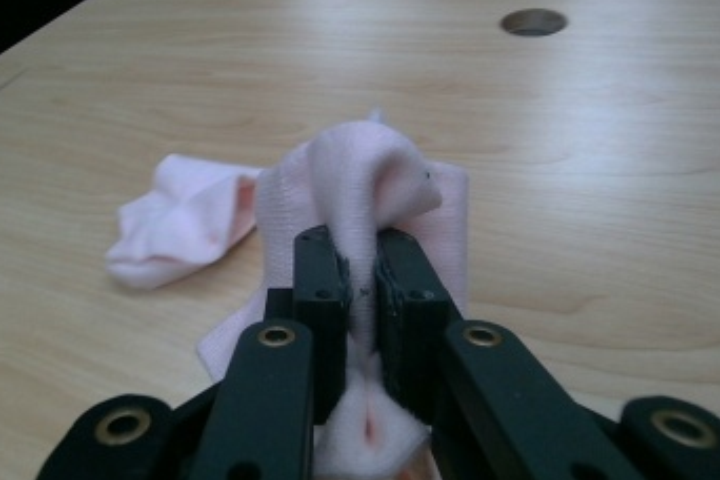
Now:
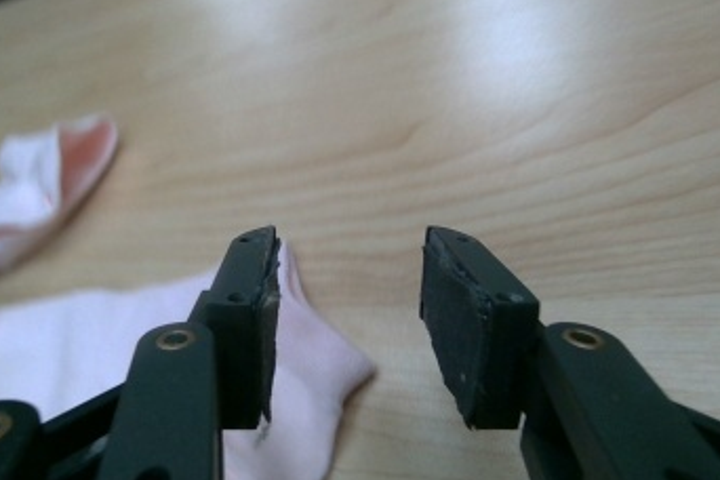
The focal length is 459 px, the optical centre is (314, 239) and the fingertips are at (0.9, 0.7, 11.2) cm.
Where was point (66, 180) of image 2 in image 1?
[233, 229]
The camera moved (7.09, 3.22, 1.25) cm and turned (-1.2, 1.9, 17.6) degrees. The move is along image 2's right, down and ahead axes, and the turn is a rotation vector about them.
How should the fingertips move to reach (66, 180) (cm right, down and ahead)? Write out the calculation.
In image 1: (233, 229)
Lens distortion: small
Without the rotation = (233, 229) rotated by (1.2, -1.9, -17.6) degrees = (217, 247)
Parallax in x = 217 - 66 = 151 px
Pixels from centre = 217 - 314 = -97 px
Depth = (focal length * move right - pixels from centre * move ahead) / parallax = (459 * 7.09 - (-97) * 1.25) / 151 = (3254.31 - (-121.25)) / 151 = 3375.56 / 151 = 22.4 cm
Right of the camera: about -12.3 cm
Down from the camera: about -2.9 cm
From the fingertips = (right, down, depth) - fingertips = (-12.3, -2.9, 22.4) - (0.9, 0.7, 11.2) = (-13.2, -3.6, 11.2) cm
Between the fingers? no
